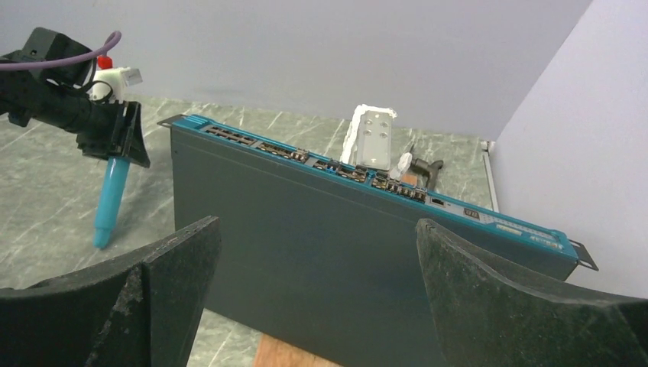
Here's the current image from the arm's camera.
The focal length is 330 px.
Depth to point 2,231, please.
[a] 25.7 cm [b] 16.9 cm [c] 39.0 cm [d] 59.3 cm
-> [d]
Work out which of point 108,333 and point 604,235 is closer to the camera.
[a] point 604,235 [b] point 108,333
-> [b]
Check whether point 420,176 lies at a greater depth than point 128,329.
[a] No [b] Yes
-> [b]
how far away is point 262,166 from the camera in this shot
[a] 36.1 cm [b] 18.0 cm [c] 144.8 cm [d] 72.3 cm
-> [a]
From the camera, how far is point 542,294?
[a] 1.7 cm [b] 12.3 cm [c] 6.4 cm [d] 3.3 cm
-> [c]
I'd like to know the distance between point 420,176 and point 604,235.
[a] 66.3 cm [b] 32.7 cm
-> [b]
